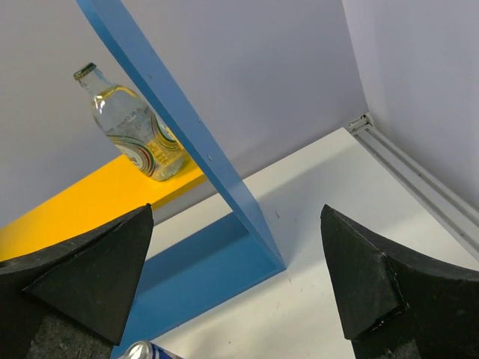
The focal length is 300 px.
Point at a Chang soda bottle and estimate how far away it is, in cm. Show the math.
Position in the image: (127, 120)
Edges: (80, 69), (175, 173)
Apparent size = √((175 - 80)² + (173 - 69)²) = 141 px
Physical size ≈ 16.6 cm
Depth = focal length · physical size / apparent size = 300 · 16.6 / 141 = 35.3 cm
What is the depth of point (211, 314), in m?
0.552
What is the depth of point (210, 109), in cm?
66.1
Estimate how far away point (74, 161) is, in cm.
67.0
